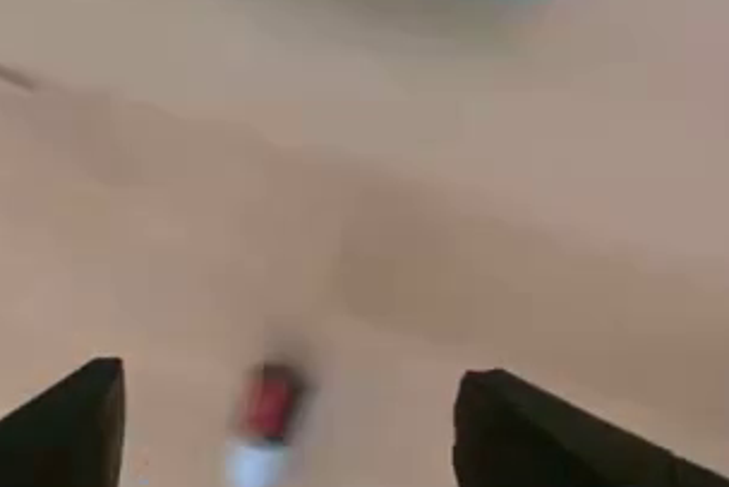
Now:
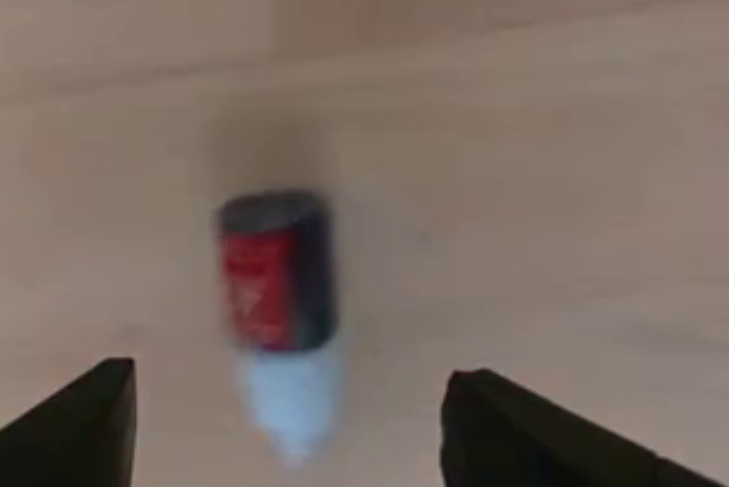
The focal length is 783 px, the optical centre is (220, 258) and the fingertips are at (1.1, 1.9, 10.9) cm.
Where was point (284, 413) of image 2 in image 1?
[246, 476]
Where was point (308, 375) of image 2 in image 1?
[268, 458]
